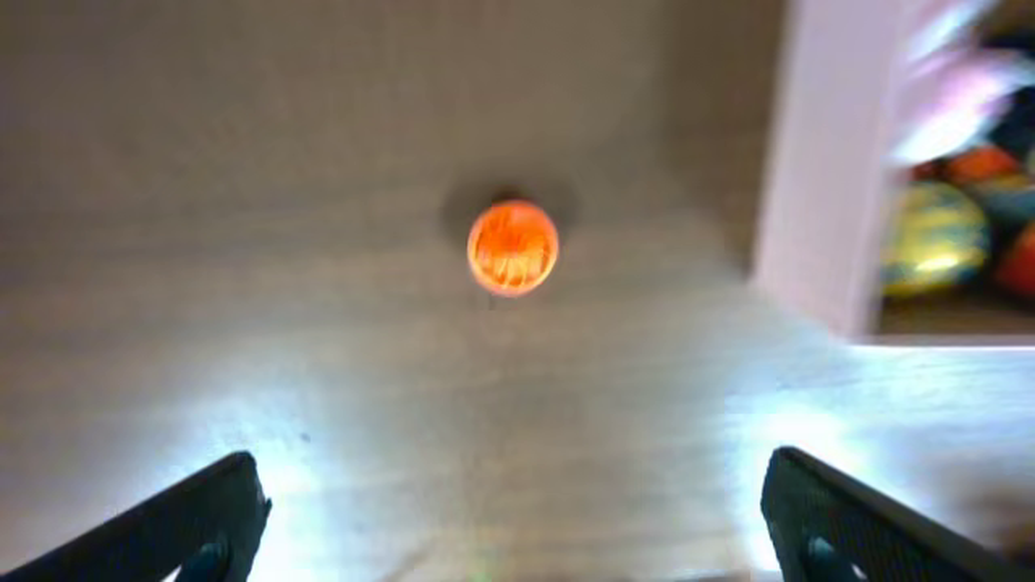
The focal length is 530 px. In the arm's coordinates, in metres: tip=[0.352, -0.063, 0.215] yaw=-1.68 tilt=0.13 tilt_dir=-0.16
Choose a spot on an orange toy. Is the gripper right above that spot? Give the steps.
Orange toy: at (511, 241)
Where the gripper would land: (516, 237)
Gap right in the image ≈ -0.003 m
Gap up in the image ≈ -0.002 m
Image right, in the arm's axes = (cos(yaw), sin(yaw)) = (cos(-1.68), sin(-1.68)) = (-0.109, -0.994)
Image up, in the arm's axes = (-sin(yaw), cos(yaw)) = (0.994, -0.109)
Move = gap right * image right + gap up * image up = -0.003 * (-0.109, -0.994) + (-0.002) * (0.994, -0.109) = (-0.002, 0.003) m
Target = tip + move = (0.352, -0.063) + (-0.002, 0.003) = (0.350, -0.060) m
Distance to move = sqrt((-0.002)^2 + 0.003^2) = 0.004 m
Lined up (within 0.02 m)? 0.004 < 0.02, so yes
